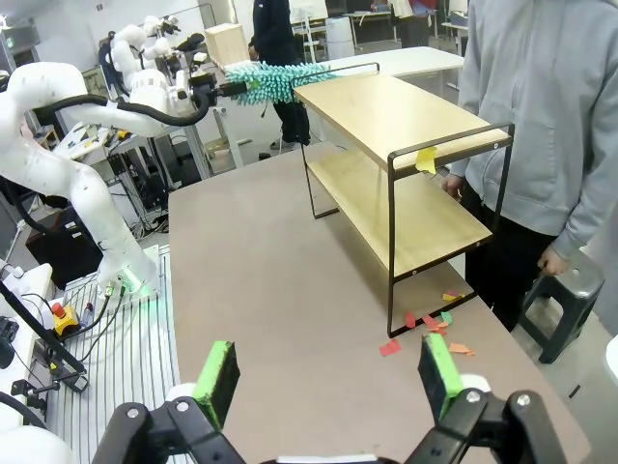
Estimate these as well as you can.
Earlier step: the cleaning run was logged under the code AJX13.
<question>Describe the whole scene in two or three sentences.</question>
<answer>A two-tier wooden shelf with a dark metal frame stands on a brown table, with small colourful paper scraps near its base. A white robot arm on the left holds a fluffy teal duster against the shelf, while a person in a grey hoodie stands on the right. Behind them is a cluttered workspace with more robotic equipment, tables and another person in dark clothes.</answer>
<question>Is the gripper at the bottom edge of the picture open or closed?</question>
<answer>Open</answer>
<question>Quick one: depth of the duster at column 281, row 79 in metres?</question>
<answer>Around 0.839 meters.</answer>
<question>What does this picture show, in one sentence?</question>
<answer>It shows a robot workspace where a white robot arm holds a teal duster beside a two-tier wooden shelf on a table, with people standing nearby.</answer>
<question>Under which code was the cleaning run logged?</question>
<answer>AJX13</answer>
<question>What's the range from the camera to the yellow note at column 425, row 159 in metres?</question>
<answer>Approximately 0.388 meters.</answer>
